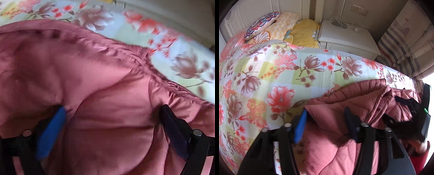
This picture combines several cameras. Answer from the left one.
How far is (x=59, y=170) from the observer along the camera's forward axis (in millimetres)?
92

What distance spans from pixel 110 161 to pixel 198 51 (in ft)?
0.731

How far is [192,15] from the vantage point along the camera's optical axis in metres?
0.416

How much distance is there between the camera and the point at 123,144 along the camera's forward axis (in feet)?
0.345

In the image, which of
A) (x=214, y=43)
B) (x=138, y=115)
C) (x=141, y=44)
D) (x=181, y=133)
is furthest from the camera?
(x=214, y=43)

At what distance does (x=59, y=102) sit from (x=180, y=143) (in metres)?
0.110

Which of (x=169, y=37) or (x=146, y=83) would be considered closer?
(x=146, y=83)

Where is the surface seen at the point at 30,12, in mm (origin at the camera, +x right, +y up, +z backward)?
(-201, 181, -233)

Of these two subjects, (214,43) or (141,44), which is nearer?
(141,44)

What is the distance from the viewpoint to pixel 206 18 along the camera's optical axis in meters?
0.412

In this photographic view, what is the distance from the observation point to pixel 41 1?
0.246 m

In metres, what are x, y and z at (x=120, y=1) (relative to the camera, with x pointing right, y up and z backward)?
(0.058, 0.394, -0.482)

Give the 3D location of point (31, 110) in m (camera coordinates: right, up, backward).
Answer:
(-0.076, -0.025, -0.110)

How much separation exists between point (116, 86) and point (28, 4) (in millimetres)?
342

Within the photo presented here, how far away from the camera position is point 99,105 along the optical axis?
124mm

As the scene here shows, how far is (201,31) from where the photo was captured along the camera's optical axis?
0.389 meters

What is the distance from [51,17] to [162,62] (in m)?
0.237

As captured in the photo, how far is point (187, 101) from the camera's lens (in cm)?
13.2

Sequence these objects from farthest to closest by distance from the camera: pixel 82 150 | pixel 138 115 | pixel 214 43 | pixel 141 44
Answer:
1. pixel 214 43
2. pixel 141 44
3. pixel 138 115
4. pixel 82 150

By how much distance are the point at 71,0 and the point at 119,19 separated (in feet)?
0.442

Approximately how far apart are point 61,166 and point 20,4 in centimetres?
39.4

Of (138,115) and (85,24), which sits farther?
(85,24)

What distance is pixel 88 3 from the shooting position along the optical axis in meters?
0.226
